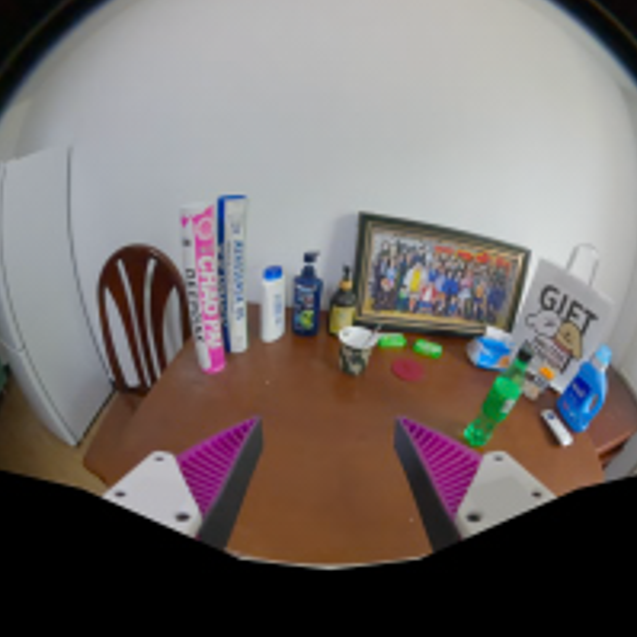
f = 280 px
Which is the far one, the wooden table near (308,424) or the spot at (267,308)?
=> the spot at (267,308)
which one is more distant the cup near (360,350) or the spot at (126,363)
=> the spot at (126,363)
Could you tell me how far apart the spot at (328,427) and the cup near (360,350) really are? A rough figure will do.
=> 19 centimetres
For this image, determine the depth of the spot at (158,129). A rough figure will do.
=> 67 centimetres
